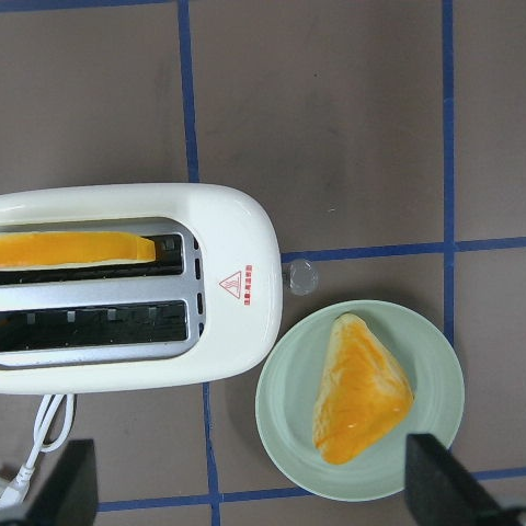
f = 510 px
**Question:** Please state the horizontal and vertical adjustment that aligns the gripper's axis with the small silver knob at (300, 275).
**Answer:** right by 0.048 meters, up by 0.033 meters

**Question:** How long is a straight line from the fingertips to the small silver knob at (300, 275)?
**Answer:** 0.191 meters

